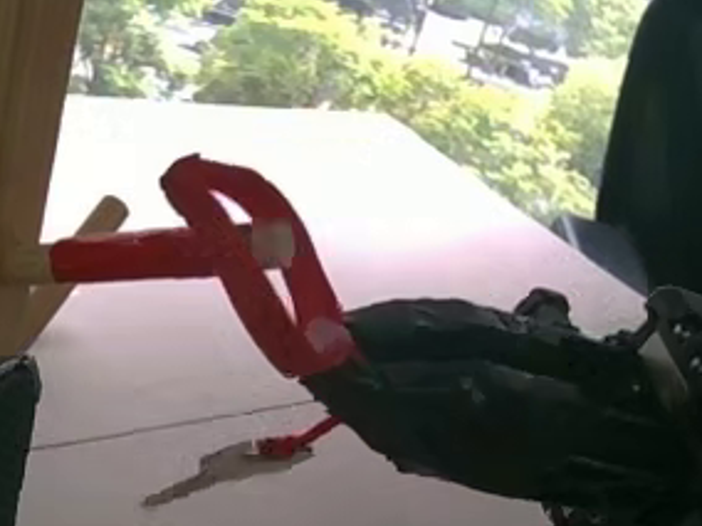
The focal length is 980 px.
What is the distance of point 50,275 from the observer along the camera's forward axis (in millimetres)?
200

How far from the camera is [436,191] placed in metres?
0.856

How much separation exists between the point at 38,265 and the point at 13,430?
113 mm

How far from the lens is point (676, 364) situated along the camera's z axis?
0.648ft

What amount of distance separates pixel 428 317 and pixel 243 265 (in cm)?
4.2

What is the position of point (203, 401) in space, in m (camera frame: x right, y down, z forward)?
(-0.071, 0.067, 0.462)

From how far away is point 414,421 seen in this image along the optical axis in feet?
0.630

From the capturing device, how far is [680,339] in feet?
0.655

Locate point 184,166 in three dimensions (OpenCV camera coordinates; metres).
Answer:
(-0.031, -0.018, 0.181)

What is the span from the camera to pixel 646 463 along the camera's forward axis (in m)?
0.199

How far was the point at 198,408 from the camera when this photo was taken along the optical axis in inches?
17.91

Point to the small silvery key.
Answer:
(208,472)

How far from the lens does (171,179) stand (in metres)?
0.181
